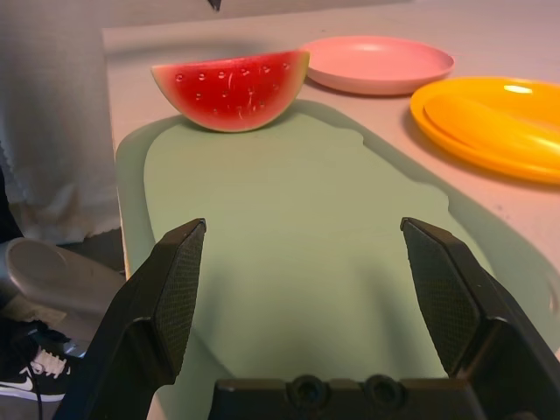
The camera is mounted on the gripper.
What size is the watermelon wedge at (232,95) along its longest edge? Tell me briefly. close to 11.5 centimetres
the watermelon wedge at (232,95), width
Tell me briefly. Approximately 6.1 centimetres.
